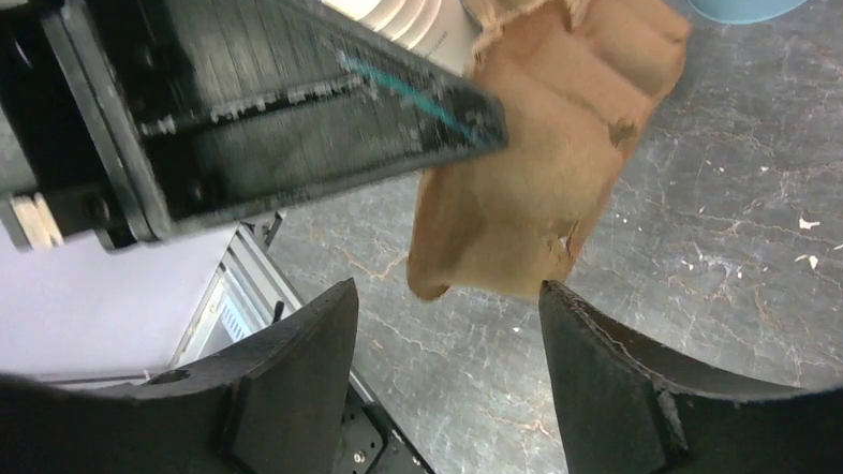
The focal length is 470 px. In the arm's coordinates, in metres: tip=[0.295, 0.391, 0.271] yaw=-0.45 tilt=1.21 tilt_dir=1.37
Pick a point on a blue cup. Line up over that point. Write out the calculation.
Blue cup: pixel (734, 0)
Spot straight below the gripper: (447, 289)
Offset right in the picture: about 0.097 m
Offset up in the picture: about 0.223 m
Picture right, in the arm's axes = (cos(yaw), sin(yaw)) = (cos(-0.45), sin(-0.45)) = (0.900, -0.435)
Picture up, in the arm's axes = (-sin(yaw), cos(yaw)) = (0.435, 0.900)
Move = offset right * picture right + offset up * picture up = 0.097 * (0.900, -0.435) + 0.223 * (0.435, 0.900) = (0.184, 0.159) m
New position = tip + move = (0.295, 0.391) + (0.184, 0.159) = (0.479, 0.550) m
Length of the move = sqrt(0.184^2 + 0.159^2) = 0.243 m
Already lined up (within 0.02 m)? 0.243 >= 0.02, so no
